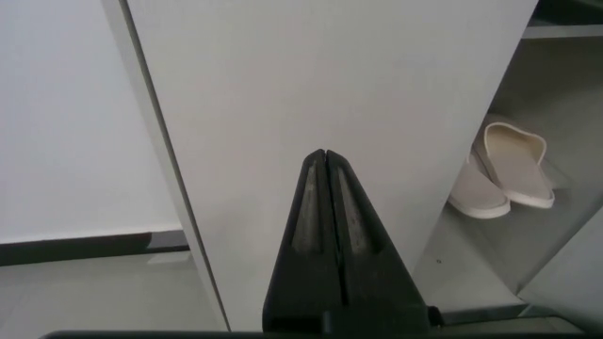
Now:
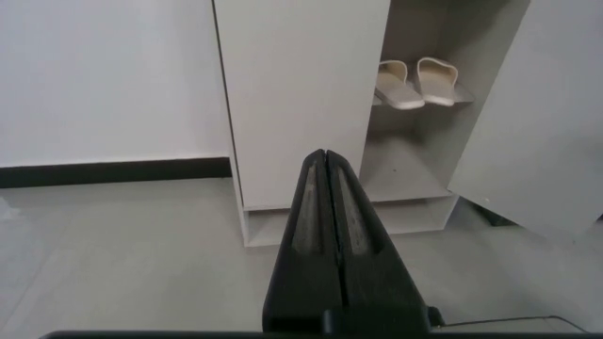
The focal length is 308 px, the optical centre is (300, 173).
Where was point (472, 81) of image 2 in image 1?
[568, 161]
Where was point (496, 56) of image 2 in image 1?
out of view
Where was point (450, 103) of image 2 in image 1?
[549, 204]
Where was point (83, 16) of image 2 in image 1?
[43, 73]
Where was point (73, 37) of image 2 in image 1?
[32, 98]
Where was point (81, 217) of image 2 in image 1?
[52, 313]
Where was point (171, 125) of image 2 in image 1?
[164, 195]
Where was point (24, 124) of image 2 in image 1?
out of view
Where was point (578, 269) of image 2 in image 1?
out of view
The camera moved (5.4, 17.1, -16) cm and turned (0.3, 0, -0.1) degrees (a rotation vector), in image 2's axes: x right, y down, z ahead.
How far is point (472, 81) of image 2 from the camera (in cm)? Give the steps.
Same point in image 1: (568, 161)
Lens distortion: small
Corrected for the turn = (568, 161) rotated by (-0.3, 0, 0.1) degrees = (568, 163)
Shift in x = 568 - 472 = 96 px
Pixels from centre = 568 - 300 = 268 px
Depth = (focal length * move right - pixels from centre * move ahead) / shift = (308 * 5.4 - 268 * (-16)) / 96 = (1663.2 - (-4288)) / 96 = 5951.2 / 96 = 62.0 cm
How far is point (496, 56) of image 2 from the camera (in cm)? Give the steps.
Same point in image 1: out of view, so can't triangulate
Depth: about 54.8 cm
